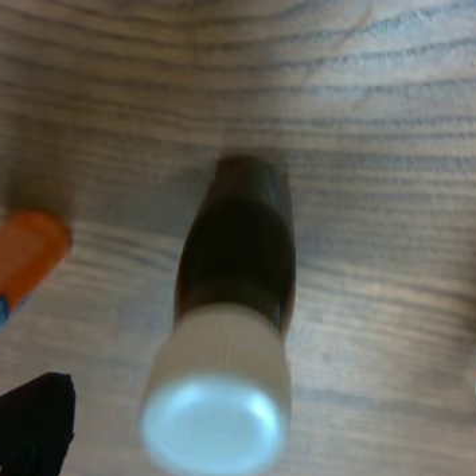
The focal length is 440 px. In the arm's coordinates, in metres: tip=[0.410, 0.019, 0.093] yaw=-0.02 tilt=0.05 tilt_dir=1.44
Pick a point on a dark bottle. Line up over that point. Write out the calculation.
Dark bottle: pixel (218, 391)
Where the gripper would land: (277, 398)
Gap right in the image ≈ -0.010 m
Gap up in the image ≈ 0.014 m
Image right, in the arm's axes = (cos(yaw), sin(yaw)) = (cos(-0.02), sin(-0.02)) = (1.000, -0.020)
Image up, in the arm's axes = (-sin(yaw), cos(yaw)) = (0.020, 1.000)
Move = gap right × image right + gap up × image up = -0.010 × (1.000, -0.020) + 0.014 × (0.020, 1.000) = (-0.010, 0.014) m
New position = tip + move = (0.410, 0.019) + (-0.010, 0.014) = (0.400, 0.033) m
Distance to move = √((-0.010)² + 0.014²) = 0.017 m
Lined up to begin with (within 0.02 m)? 0.017 < 0.02, so yes
